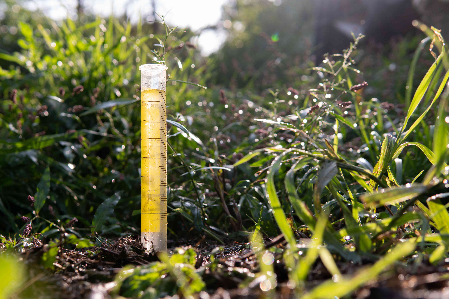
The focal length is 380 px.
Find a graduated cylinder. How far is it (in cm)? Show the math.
Position in the image: (153, 157)
Edge pixels: (153, 64), (153, 251)
Apparent span = 251 - 64 = 187 px
Physical span ~ 23.3 cm
Depth = focal length * physical span / apparent span = 380 * 23.3 / 187 = 47.3 cm
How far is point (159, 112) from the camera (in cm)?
47.4
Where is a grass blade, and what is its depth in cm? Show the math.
Position in the image: (277, 203)
Edge pixels: (274, 158), (292, 247)
Apparent span = sqrt((292 - 274)**2 + (247 - 158)**2) = 91 px
Physical span ~ 7.9 cm
Depth = focal length * physical span / apparent span = 380 * 7.9 / 91 = 33.0 cm
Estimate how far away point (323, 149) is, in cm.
39.2
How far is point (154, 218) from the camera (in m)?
0.457
